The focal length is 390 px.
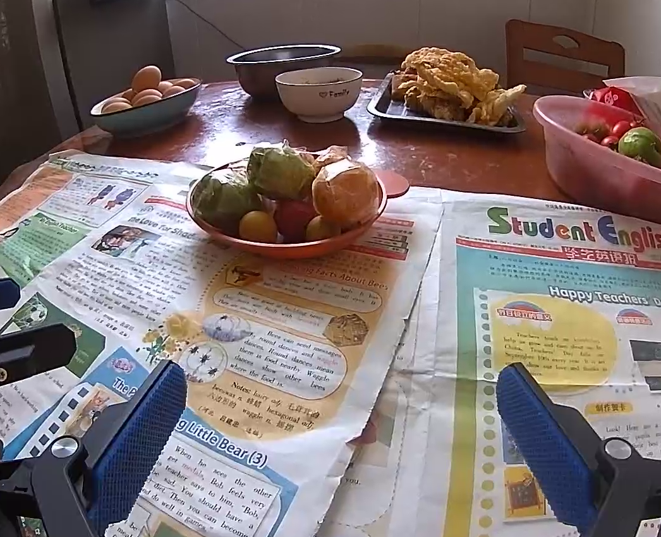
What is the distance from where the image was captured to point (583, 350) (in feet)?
0.612

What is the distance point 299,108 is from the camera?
1.496 feet

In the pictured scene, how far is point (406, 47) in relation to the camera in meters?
1.129

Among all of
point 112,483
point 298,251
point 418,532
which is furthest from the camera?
point 298,251

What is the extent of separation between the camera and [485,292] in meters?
0.229

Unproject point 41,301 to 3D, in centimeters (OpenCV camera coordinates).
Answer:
(-22.0, 2.6, 23.4)

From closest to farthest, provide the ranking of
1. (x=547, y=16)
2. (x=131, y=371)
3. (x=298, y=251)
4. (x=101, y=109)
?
(x=131, y=371)
(x=298, y=251)
(x=101, y=109)
(x=547, y=16)

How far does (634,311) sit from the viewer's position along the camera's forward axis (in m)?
0.203

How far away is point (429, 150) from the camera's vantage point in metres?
0.401

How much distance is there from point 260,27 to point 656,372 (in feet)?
4.512

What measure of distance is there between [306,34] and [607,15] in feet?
3.464

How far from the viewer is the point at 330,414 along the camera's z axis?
0.563 feet

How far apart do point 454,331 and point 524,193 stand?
0.635 ft

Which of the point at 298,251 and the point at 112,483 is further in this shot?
the point at 298,251

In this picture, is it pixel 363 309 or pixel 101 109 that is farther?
pixel 101 109

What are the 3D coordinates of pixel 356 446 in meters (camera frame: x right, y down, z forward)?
(0.011, 0.080, 0.160)

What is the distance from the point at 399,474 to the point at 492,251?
17.3cm

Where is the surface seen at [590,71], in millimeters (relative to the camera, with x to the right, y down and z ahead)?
(814, -616, 900)

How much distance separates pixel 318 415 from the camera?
17.2 cm

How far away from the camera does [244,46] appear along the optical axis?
45.99 inches

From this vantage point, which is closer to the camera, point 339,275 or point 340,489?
point 340,489

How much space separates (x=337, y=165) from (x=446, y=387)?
5.67 inches

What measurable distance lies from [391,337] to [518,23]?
112.7 cm
